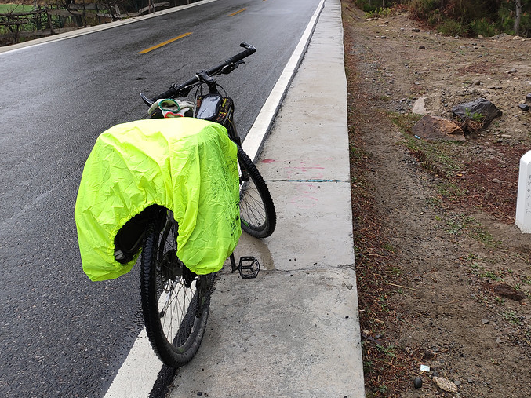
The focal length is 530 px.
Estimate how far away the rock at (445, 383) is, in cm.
249.0
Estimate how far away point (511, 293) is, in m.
3.21
